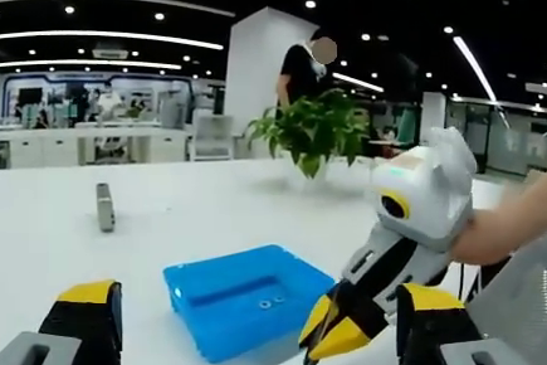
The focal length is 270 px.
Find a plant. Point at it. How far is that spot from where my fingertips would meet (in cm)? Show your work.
Where the fingertips would meet: pixel (270, 282), depth: about 11.6 cm
Plant: pixel (325, 126), depth: about 74.7 cm
Ahead = object depth - fingertip depth = 74.7 - 11.6 = 63.1 cm
Right of the fingertips: about 17.5 cm
Down from the fingertips: about -15.1 cm
Distance = sqrt(ahead^2 + right^2 + down^2) = sqrt(63.1^2 + 17.5^2 + (-15.1)^2) = 67.2 cm
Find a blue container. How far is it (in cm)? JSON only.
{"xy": [240, 301], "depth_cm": 30.1}
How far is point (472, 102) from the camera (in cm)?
431.0
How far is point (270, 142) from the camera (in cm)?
85.6
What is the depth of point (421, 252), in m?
0.169
